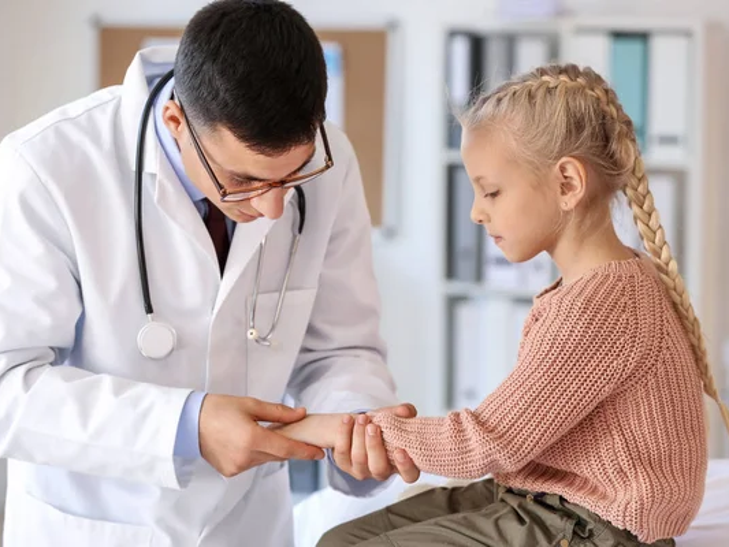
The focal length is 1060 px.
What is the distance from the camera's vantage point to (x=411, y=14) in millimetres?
3685

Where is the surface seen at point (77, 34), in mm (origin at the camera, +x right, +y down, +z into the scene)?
(-1024, -851, 3760)

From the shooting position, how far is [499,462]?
131 centimetres

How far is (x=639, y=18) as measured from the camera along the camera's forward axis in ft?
11.3

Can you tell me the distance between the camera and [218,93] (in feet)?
4.18

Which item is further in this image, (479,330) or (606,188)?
(479,330)

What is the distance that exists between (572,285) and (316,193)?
458 millimetres

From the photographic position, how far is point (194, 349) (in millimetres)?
1484

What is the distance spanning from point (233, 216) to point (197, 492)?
15.4 inches

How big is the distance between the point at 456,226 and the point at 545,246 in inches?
78.9

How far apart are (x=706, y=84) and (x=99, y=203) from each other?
2412 millimetres

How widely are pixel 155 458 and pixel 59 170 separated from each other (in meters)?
0.41

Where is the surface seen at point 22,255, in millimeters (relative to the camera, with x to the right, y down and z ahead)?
(-449, -24, 1384)

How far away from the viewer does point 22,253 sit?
139 cm

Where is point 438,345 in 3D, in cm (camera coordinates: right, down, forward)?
(25, 24, 356)

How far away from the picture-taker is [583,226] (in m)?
1.41

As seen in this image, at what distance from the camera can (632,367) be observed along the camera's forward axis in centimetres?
128

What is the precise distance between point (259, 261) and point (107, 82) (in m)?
2.45

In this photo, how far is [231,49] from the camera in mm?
1256

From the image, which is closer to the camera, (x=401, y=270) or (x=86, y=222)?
(x=86, y=222)

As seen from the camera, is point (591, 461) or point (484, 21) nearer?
point (591, 461)
